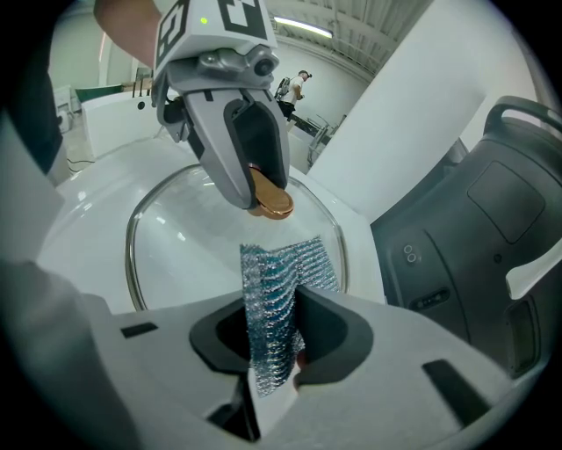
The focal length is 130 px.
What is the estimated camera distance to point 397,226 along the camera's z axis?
0.326 meters

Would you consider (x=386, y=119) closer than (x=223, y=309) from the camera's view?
No

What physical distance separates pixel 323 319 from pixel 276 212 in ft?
0.284

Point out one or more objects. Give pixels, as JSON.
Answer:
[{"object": "mesh cloth", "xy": [279, 286]}]

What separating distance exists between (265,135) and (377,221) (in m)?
0.457

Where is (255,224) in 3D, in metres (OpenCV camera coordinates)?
(-0.048, 0.007, 0.221)

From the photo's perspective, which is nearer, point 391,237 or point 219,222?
point 219,222

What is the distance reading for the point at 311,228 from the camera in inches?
9.39

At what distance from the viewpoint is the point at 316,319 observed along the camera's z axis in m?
0.069

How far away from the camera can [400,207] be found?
344mm

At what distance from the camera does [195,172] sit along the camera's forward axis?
195 mm

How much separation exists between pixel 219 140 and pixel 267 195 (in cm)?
6.2

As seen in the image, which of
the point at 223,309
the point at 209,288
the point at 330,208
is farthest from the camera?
the point at 330,208

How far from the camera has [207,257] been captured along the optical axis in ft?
0.531

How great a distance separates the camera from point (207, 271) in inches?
5.95

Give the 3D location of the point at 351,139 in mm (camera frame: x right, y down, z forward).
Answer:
(158, -189, 258)

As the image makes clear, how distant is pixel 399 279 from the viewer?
24.5cm

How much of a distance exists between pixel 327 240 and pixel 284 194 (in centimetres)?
13.5
